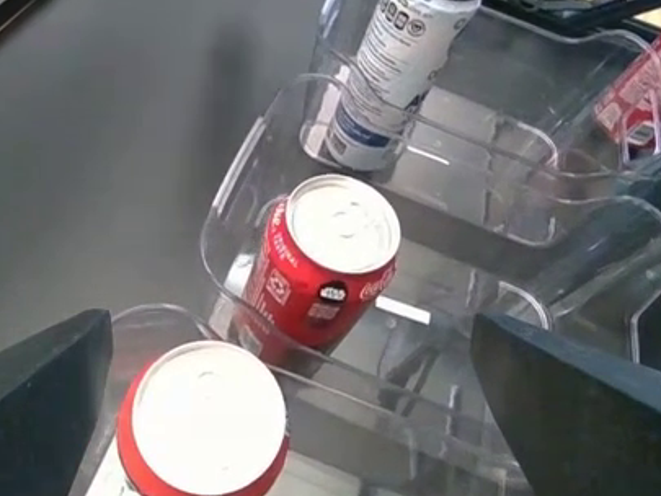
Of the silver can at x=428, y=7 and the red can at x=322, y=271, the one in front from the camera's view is the red can.
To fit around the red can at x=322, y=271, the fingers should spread 8.0 cm.
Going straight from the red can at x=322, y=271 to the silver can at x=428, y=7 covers 18.4 cm.
